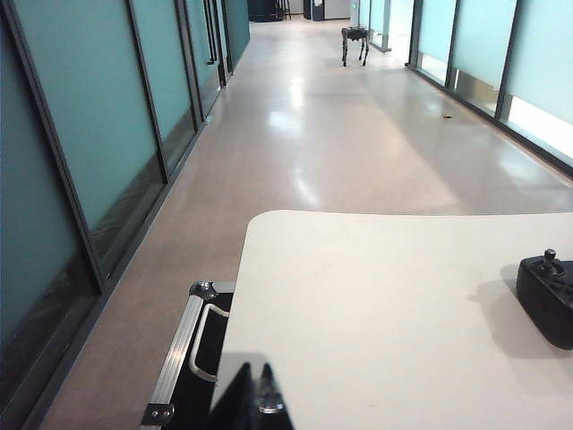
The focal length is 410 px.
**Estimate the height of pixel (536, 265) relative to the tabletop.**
1.5 inches

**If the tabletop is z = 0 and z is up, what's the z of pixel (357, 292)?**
0.0 inches

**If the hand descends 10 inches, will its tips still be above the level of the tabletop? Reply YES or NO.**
NO

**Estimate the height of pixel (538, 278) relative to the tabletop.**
1.5 inches

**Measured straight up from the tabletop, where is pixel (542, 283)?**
1.5 inches

